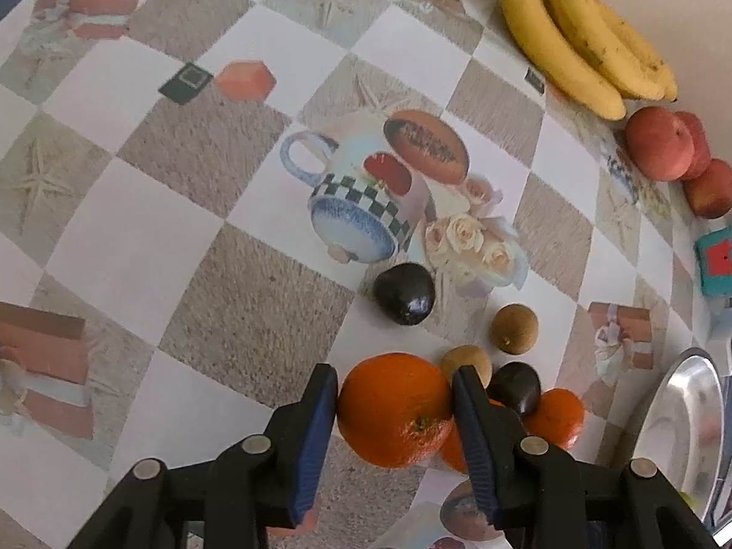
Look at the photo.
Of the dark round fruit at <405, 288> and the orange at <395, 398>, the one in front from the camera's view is the orange.
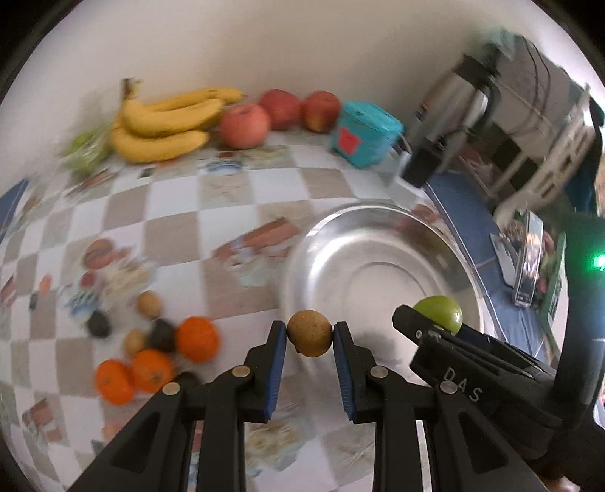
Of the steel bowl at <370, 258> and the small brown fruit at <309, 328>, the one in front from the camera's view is the small brown fruit.
